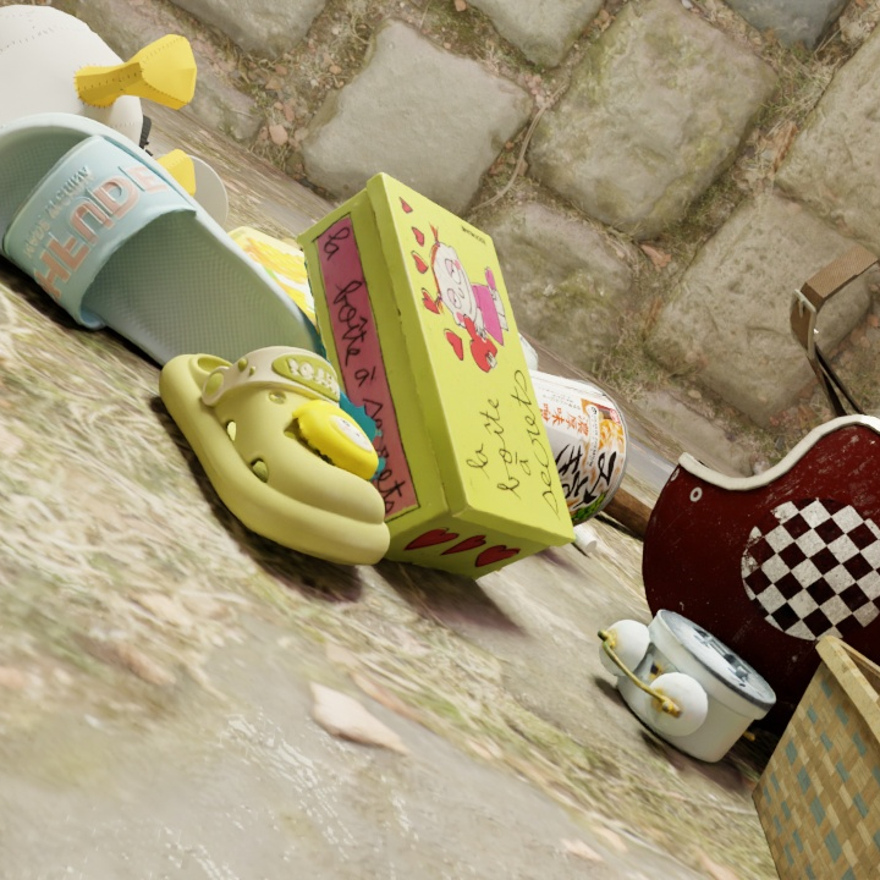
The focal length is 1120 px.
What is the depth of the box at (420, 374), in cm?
67.1
